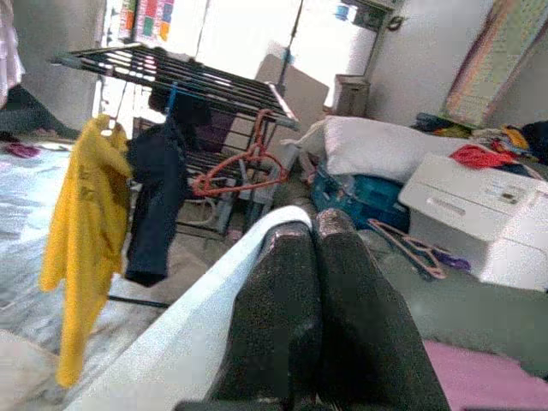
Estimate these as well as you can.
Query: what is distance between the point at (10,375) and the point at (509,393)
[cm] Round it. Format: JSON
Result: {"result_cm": 117}
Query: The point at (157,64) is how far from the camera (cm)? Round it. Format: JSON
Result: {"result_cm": 105}
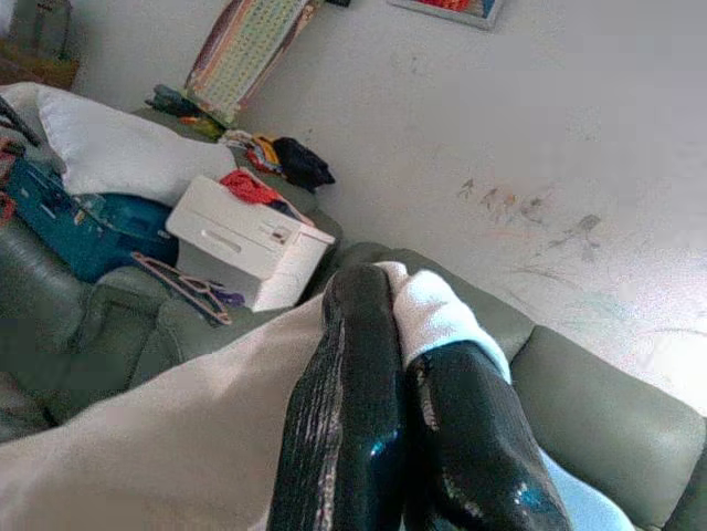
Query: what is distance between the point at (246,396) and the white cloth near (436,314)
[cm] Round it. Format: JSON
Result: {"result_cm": 5}
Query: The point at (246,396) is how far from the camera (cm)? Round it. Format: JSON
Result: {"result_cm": 10}
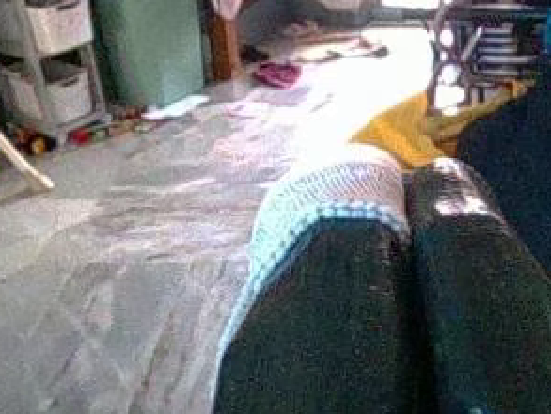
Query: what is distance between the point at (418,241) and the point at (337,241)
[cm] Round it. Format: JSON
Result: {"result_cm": 1}
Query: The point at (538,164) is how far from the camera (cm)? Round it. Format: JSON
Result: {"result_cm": 84}
